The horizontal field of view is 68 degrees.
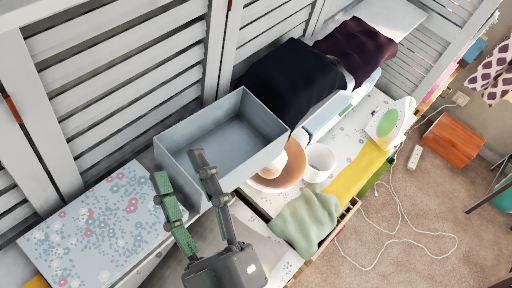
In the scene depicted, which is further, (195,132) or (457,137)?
(457,137)

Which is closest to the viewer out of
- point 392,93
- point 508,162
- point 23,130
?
point 23,130

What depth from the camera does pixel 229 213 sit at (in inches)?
19.41

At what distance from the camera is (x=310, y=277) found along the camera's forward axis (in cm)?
190.4

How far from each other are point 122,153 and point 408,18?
40.16 inches

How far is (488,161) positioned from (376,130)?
1.60 metres

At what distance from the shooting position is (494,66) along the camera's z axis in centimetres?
211.0

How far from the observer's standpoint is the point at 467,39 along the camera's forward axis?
1.27m

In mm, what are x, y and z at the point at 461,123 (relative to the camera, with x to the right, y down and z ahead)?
(1325, -132, 2465)

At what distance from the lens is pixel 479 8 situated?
3.918 ft

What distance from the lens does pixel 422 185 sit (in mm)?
2341

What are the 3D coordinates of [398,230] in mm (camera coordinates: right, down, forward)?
(797, 484, 2138)

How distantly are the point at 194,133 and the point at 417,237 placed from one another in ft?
5.75

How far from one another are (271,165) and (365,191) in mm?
1200

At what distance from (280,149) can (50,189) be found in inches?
17.81

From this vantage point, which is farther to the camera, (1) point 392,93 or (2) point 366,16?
(1) point 392,93

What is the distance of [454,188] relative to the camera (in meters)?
2.37

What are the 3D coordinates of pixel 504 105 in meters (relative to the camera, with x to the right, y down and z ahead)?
(1.486, -0.230, 2.286)

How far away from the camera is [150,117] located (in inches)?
30.52

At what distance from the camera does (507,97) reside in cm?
213.6

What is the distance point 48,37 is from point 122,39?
0.382 feet

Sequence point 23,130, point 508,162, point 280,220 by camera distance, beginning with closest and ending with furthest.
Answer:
point 23,130 < point 280,220 < point 508,162

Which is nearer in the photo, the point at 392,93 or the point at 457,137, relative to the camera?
the point at 392,93
